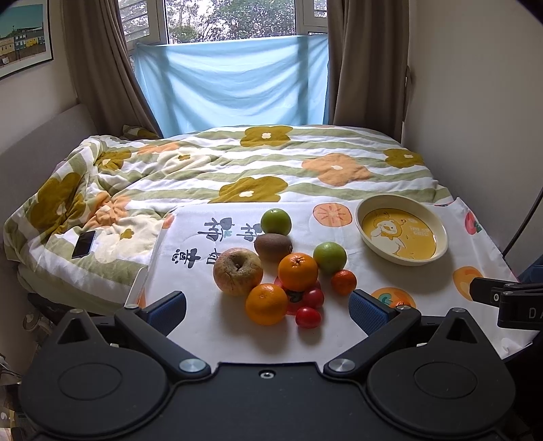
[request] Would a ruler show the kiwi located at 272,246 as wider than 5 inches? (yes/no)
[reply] No.
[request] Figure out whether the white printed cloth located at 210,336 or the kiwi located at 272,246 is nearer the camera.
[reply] white printed cloth
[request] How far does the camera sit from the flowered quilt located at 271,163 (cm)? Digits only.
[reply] 108.1
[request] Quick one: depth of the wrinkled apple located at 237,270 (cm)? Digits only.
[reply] 35.1
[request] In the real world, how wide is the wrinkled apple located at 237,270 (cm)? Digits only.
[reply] 7.2
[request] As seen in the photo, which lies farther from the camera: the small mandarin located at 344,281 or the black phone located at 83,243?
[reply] black phone
